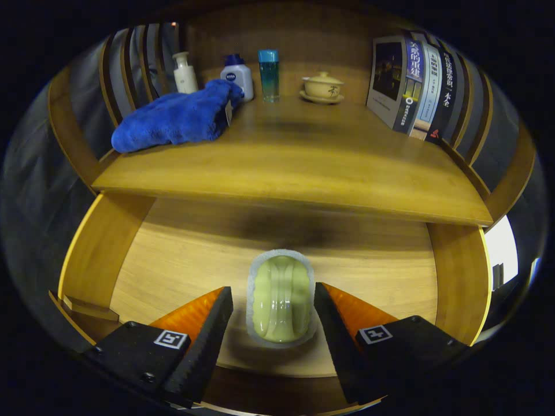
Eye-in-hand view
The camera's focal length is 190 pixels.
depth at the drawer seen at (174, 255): 0.223m
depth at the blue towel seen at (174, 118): 0.178m
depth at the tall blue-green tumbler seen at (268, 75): 0.287m
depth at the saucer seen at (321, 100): 0.308m
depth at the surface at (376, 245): 0.225m
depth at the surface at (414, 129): 0.227m
